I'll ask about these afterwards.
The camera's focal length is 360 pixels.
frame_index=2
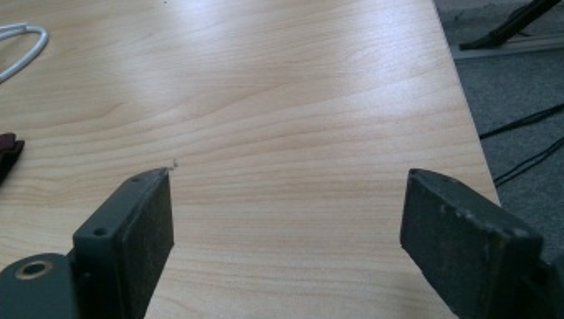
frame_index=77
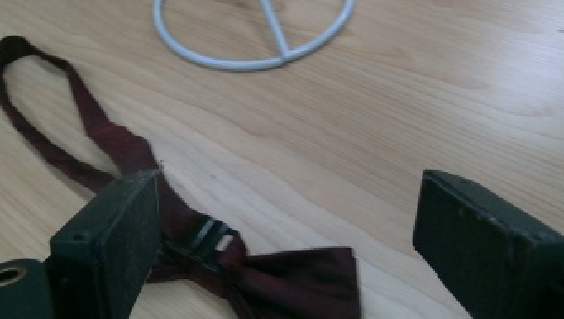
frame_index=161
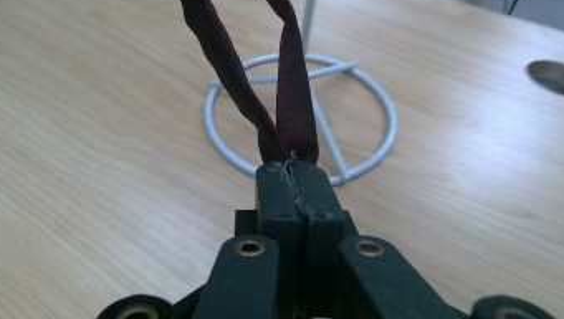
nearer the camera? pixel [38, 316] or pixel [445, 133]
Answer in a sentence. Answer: In this photo, of pixel [38, 316] and pixel [445, 133], the one closer to the camera is pixel [38, 316].
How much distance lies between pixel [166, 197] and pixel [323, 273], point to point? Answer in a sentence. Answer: The vector from pixel [166, 197] to pixel [323, 273] has a length of 0.150 meters.
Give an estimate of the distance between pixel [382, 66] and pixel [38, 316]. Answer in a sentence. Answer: As the crow flies, pixel [382, 66] to pixel [38, 316] is 0.291 meters.
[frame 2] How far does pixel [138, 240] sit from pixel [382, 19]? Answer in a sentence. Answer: Pixel [138, 240] lies at a distance from pixel [382, 19] of about 0.217 meters.
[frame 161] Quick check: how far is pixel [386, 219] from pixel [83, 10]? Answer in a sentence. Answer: Measured in 3D, the distance from pixel [386, 219] to pixel [83, 10] is 0.334 meters.
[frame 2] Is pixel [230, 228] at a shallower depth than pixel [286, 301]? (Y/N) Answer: N.
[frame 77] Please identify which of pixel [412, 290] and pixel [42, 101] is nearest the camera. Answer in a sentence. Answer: In the comparison between pixel [412, 290] and pixel [42, 101], the closer to the camera is pixel [412, 290].
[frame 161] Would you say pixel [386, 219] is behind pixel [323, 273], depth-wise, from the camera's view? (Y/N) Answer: Y.
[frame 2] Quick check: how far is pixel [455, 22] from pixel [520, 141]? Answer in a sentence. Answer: The distance from pixel [455, 22] to pixel [520, 141] is 0.621 meters.
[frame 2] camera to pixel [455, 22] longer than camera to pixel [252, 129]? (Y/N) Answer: Y.
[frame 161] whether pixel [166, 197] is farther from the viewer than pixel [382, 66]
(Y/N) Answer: N.
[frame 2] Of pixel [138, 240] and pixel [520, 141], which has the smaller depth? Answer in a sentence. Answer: Checking pixel [138, 240] against pixel [520, 141], the one with less depth is pixel [138, 240].
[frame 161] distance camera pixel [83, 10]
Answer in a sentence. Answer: Pixel [83, 10] appears at a camera distance of 0.339 meters.
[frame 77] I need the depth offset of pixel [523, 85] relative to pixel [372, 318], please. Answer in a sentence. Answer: Compared with pixel [372, 318], pixel [523, 85] is farther from the lens by 0.059 meters.
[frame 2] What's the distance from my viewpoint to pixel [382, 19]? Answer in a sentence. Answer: Pixel [382, 19] lies at roughly 0.237 meters from the camera.
